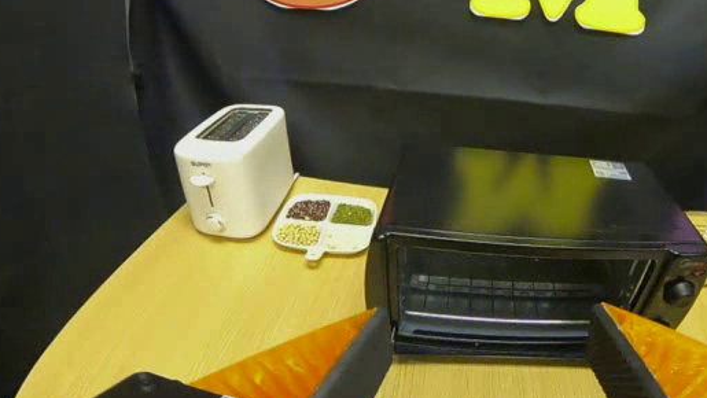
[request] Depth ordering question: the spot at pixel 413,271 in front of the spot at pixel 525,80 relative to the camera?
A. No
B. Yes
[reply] B
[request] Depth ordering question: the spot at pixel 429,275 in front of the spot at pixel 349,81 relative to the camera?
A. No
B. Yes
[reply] B
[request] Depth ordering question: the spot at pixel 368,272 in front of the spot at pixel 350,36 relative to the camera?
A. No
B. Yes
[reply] B
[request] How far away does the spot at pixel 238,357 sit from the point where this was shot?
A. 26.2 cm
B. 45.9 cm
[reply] B
